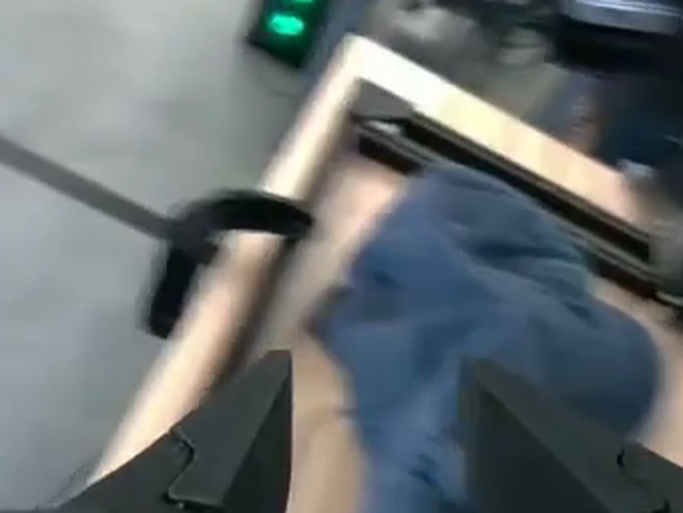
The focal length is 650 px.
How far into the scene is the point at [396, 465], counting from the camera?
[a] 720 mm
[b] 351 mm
[b]
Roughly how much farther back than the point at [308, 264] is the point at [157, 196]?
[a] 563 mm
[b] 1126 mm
[b]
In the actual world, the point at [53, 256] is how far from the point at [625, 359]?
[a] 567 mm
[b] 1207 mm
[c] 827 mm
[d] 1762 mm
[b]
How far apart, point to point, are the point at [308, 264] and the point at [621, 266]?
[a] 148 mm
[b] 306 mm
[b]
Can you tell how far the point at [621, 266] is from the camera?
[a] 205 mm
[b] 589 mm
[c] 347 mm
[b]
